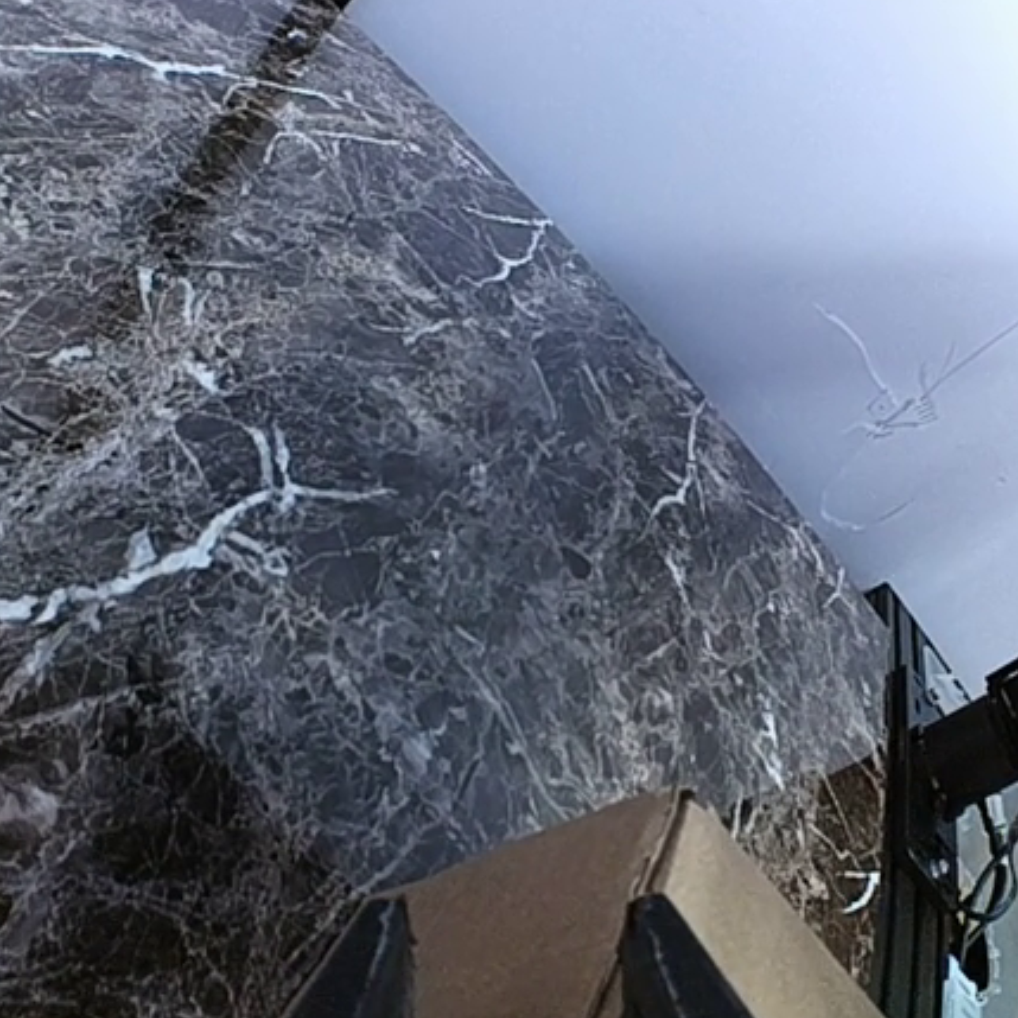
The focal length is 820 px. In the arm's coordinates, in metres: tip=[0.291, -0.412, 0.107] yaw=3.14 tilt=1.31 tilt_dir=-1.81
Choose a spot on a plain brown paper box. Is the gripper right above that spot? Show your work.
Plain brown paper box: pixel (501, 1009)
Going straight down, the gripper lands at: (221, 1007)
Gap right in the image ≈ 0.002 m
Gap up in the image ≈ -0.009 m
Image right, in the arm's axes = (cos(yaw), sin(yaw)) = (cos(3.14), sin(3.14)) = (-1.000, 0.002)
Image up, in the arm's axes = (-sin(yaw), cos(yaw)) = (-0.002, -1.000)
Move = gap right · image right + gap up · image up = 0.002 · (-1.000, 0.002) + (-0.009) · (-0.002, -1.000) = (-0.002, 0.009) m
New position = tip + move = (0.291, -0.412) + (-0.002, 0.009) = (0.289, -0.403) m
Length of the move = √((-0.002)² + 0.009²) = 0.009 m
Lined up (within 0.02 m)? 0.009 < 0.02, so yes
